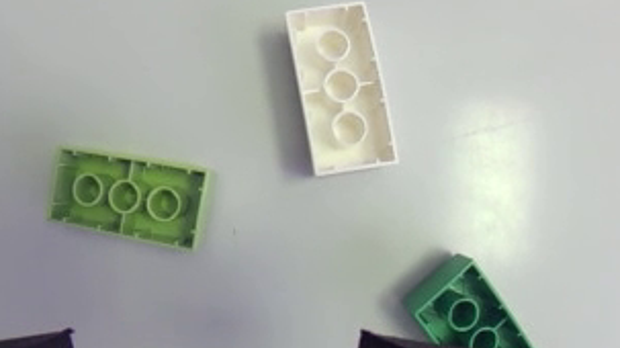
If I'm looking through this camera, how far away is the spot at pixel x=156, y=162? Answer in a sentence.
The depth is 6 inches.
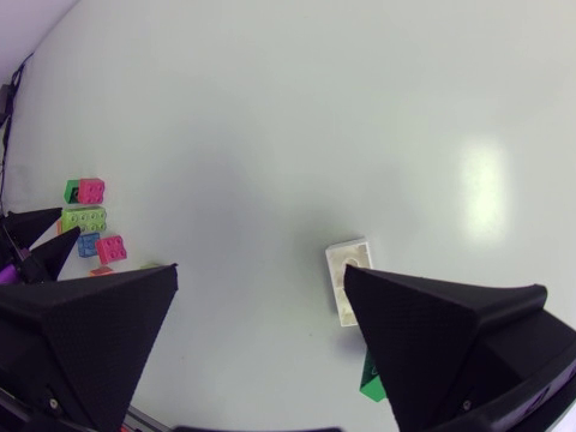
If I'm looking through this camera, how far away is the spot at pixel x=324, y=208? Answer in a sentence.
The depth is 8 inches.
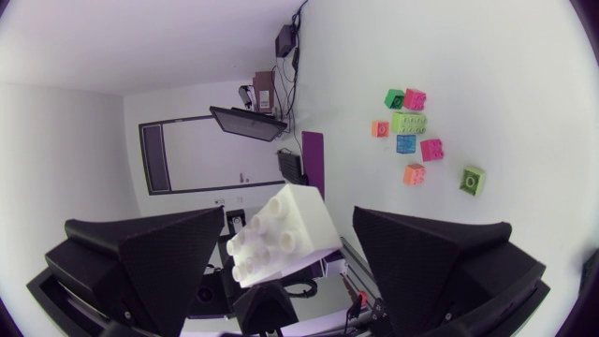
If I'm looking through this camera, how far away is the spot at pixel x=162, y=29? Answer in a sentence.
The depth is 31 inches.
